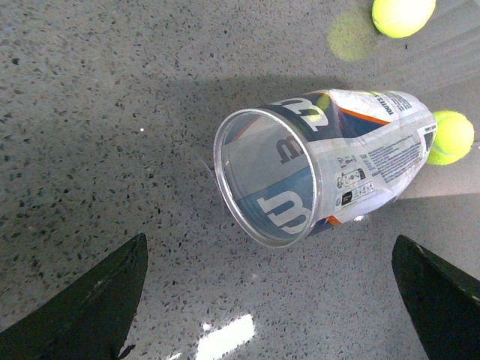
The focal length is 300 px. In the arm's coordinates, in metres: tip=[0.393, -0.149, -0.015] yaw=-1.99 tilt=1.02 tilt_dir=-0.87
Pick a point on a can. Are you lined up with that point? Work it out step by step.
Can: pixel (310, 161)
Spot straight below the gripper: (170, 263)
Offset right in the picture: about 0.033 m
Offset up in the picture: about 0.042 m
Picture right, in the arm's axes = (cos(yaw), sin(yaw)) = (cos(-1.99), sin(-1.99)) = (-0.407, -0.913)
Picture up, in the arm's axes = (-sin(yaw), cos(yaw)) = (0.913, -0.407)
Move = offset right * picture right + offset up * picture up = 0.033 * (-0.407, -0.913) + 0.042 * (0.913, -0.407) = (0.025, -0.047) m
New position = tip + move = (0.393, -0.149) + (0.025, -0.047) = (0.418, -0.196) m
Distance to move = sqrt(0.025^2 + (-0.047)^2) = 0.053 m
Lined up (within 0.02 m)? 0.053 >= 0.02, so no
